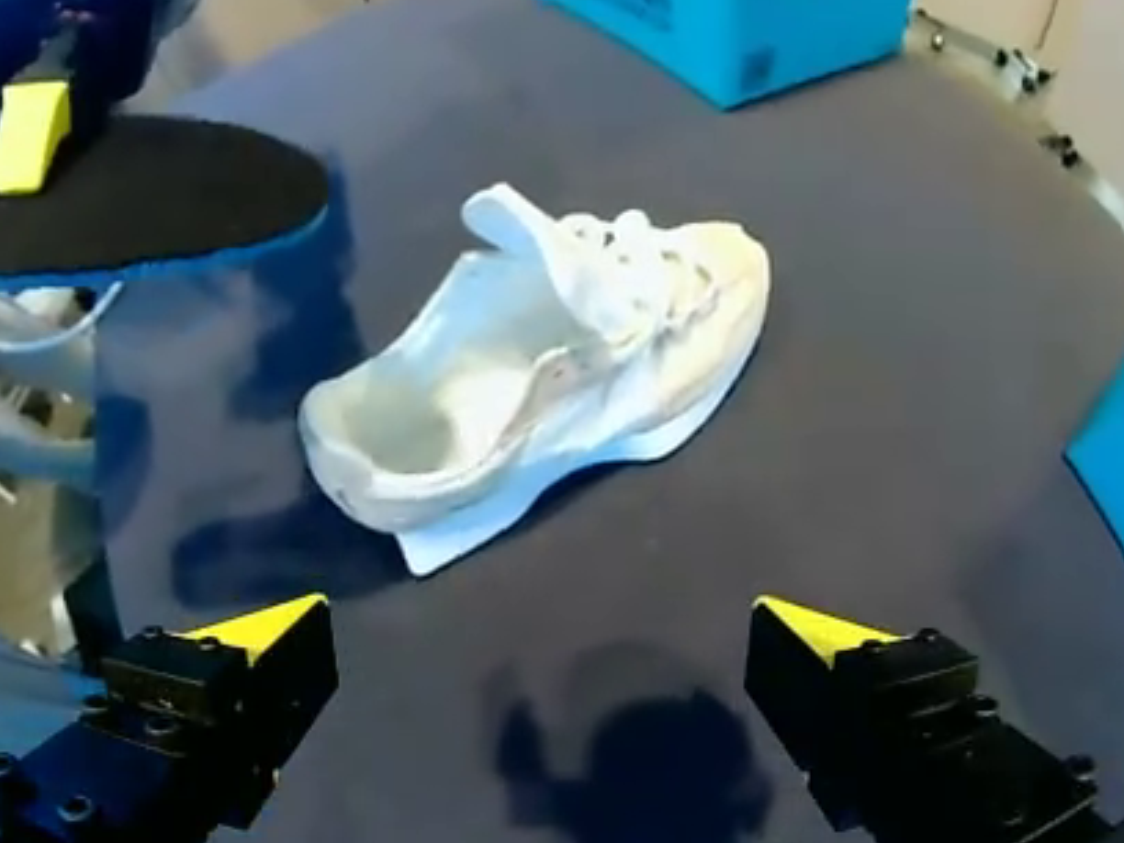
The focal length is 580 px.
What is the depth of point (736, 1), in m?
0.372
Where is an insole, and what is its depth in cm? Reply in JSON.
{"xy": [158, 194], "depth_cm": 13.7}
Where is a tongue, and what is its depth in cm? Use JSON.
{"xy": [579, 282], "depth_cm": 21.6}
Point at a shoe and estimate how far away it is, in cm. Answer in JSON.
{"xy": [648, 337], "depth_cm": 26.4}
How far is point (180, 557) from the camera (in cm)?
34.1
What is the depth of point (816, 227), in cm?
39.6
